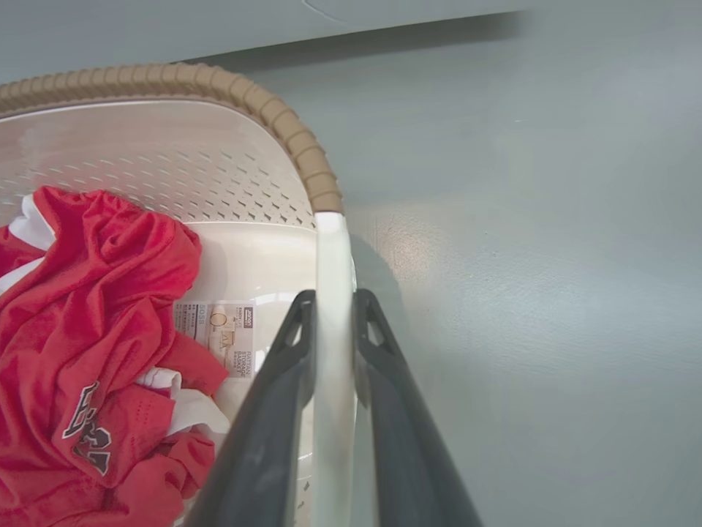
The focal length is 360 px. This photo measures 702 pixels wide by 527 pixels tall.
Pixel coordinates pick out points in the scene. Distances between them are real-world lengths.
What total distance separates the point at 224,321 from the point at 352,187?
133 millimetres

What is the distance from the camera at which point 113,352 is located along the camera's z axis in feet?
0.569

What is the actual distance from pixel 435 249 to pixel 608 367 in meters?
0.125

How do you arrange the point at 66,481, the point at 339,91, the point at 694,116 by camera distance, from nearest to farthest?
the point at 66,481, the point at 694,116, the point at 339,91

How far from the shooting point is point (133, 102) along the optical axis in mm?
159

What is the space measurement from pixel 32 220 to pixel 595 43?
14.82 inches

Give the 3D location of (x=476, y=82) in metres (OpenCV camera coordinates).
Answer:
(0.090, -0.130, 0.270)

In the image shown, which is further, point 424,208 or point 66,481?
point 424,208

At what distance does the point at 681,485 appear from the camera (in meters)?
0.183

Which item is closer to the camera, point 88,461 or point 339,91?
point 88,461

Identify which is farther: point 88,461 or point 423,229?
point 423,229

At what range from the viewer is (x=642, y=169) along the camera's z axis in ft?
0.749

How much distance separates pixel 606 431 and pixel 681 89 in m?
0.220

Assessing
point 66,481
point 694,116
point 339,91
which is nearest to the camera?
point 66,481

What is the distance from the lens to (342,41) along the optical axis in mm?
306

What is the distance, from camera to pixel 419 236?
255 mm

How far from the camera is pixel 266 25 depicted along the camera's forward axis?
0.870ft

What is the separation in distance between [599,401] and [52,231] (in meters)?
0.329

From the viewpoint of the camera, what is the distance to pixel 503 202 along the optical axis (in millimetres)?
246

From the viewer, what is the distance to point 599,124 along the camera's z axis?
0.790ft

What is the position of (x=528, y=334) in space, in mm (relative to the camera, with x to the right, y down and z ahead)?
(111, 45, 223)

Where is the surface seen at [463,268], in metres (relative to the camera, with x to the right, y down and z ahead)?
(0.075, 0.004, 0.243)

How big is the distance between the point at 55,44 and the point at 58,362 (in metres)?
0.270
